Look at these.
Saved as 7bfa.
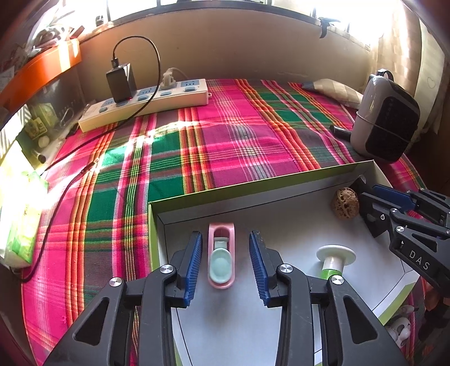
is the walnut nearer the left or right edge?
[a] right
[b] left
a
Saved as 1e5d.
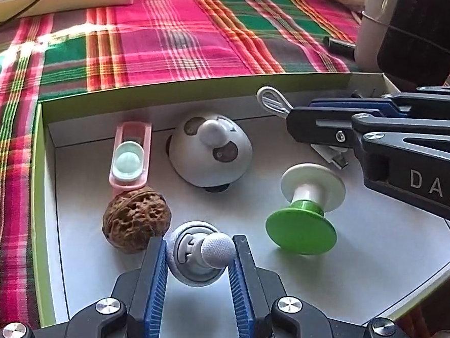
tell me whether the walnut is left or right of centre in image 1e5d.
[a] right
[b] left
b
